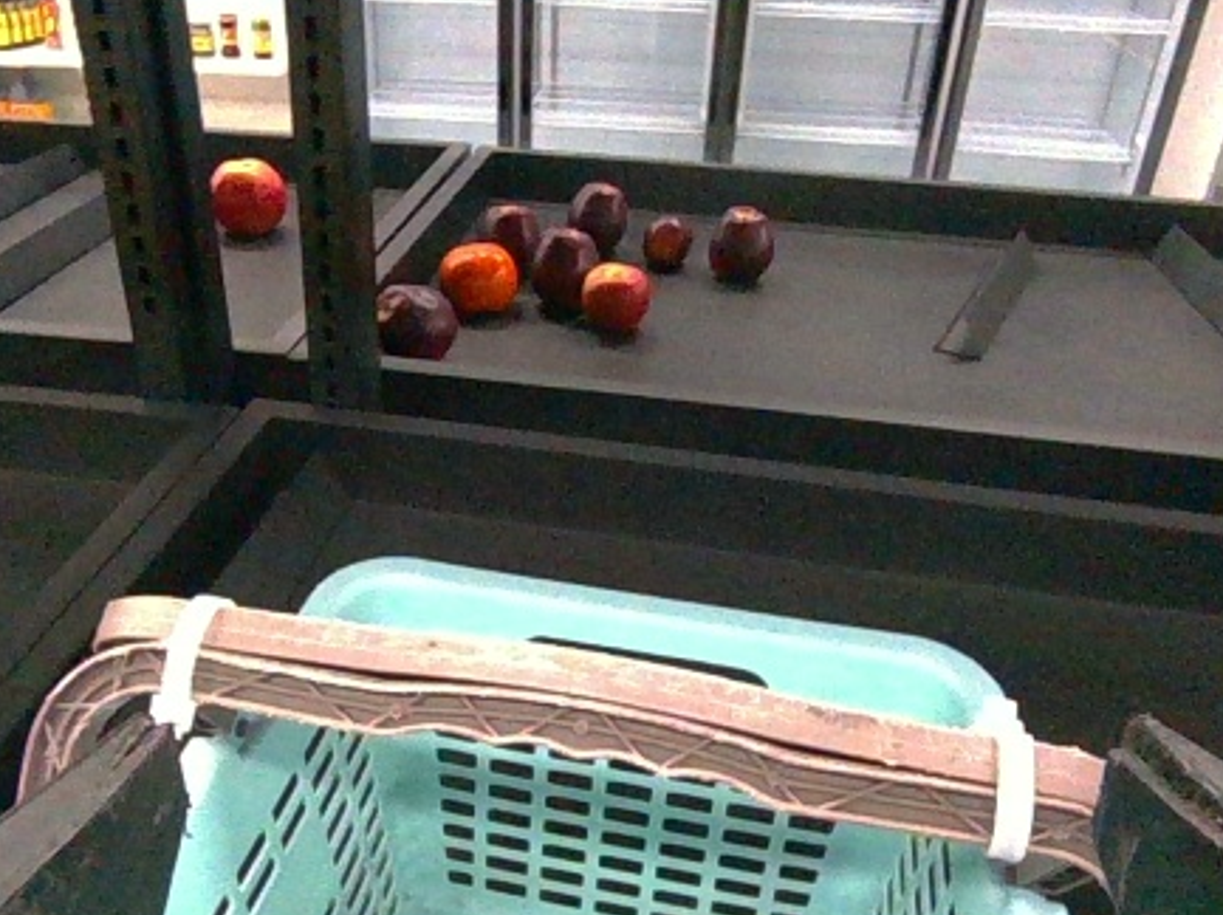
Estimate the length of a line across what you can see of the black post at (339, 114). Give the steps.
Actual size ≈ 4.8 cm
Edges: (296, 117), (366, 113)
Apparent size = √((366 - 296)² + (117 - 113)²) = 70 px
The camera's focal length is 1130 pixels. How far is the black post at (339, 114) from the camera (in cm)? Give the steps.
Depth = focal length × actual size / apparent size = 1130 × 4.8 / 70 = 77.5 cm
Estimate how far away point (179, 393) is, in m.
0.926
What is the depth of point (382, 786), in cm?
49.9
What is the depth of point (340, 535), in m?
0.863
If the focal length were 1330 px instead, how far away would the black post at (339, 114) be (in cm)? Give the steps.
Depth = focal length × actual size / apparent size = 1330 × 4.8 / 70 = 91.2 cm
